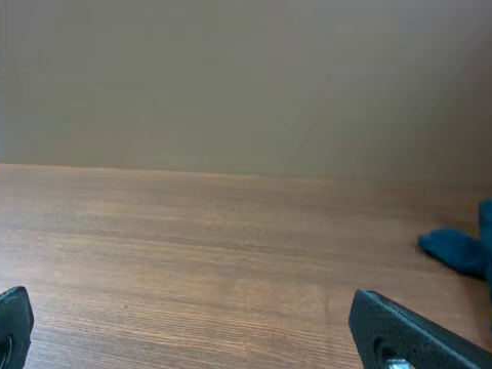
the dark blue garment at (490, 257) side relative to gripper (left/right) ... Right.
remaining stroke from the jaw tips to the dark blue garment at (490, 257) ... 214 mm.
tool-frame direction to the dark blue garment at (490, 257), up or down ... Down.
